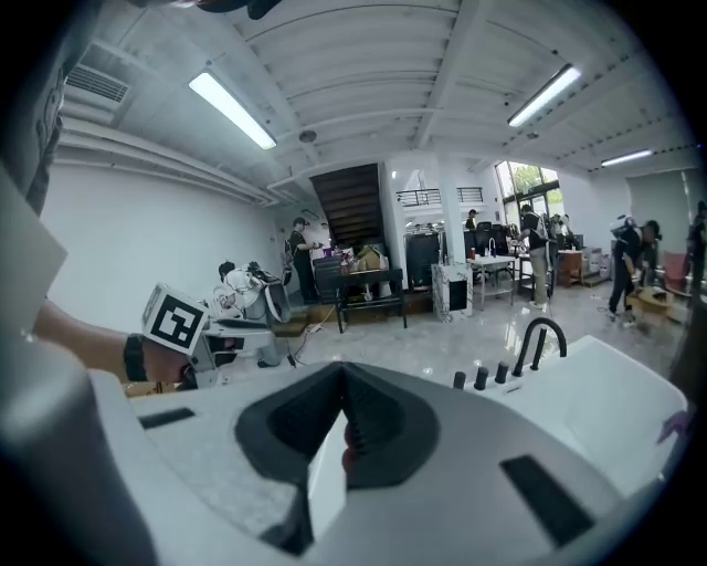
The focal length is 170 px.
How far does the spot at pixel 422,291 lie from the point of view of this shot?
About 2.76 m
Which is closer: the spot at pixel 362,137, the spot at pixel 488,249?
The spot at pixel 362,137
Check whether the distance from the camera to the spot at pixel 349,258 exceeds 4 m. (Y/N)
N
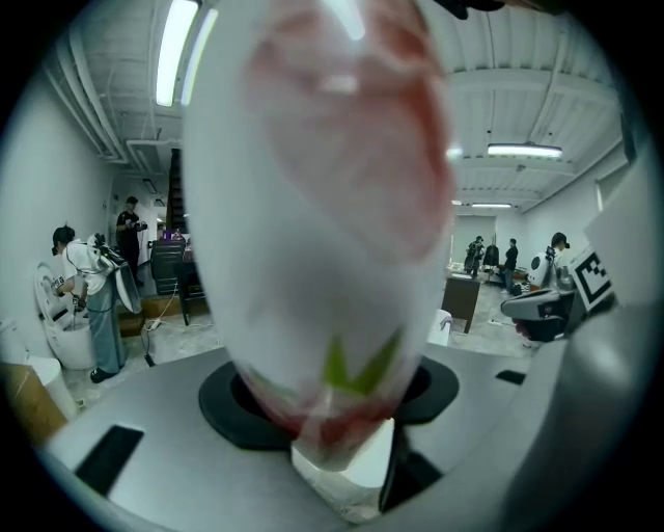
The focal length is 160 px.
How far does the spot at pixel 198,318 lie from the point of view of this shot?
About 1.81 m
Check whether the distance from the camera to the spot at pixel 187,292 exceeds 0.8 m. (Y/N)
Y
